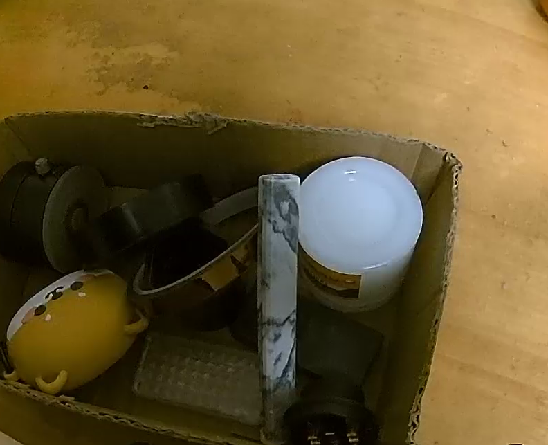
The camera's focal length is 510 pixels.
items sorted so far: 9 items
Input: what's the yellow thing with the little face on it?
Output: a round cartoon animal toy
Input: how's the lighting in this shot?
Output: dim, with dark shadows
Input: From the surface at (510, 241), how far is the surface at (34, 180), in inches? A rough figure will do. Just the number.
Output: 10
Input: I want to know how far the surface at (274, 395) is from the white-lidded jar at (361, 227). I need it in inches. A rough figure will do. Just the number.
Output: 3
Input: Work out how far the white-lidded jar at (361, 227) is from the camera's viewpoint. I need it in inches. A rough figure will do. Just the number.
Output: 8
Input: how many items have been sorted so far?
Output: 9 items
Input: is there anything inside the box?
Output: yes, it's holding a bunch of different items.
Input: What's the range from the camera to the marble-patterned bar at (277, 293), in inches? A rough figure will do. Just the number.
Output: 8
